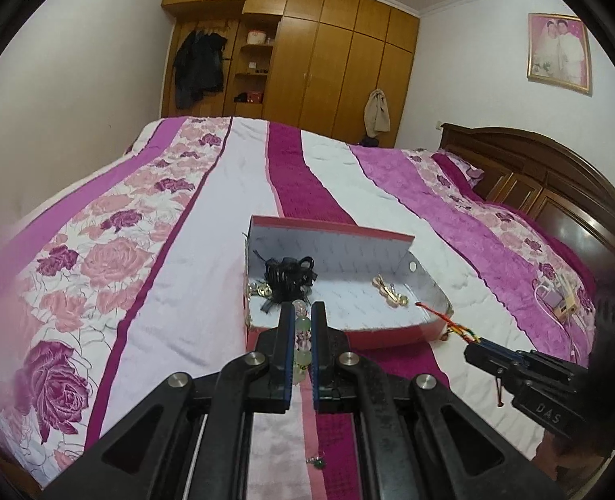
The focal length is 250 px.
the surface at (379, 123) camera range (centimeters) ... 240.0
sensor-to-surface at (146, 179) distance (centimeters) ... 56.4
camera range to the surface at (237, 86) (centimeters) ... 240.1
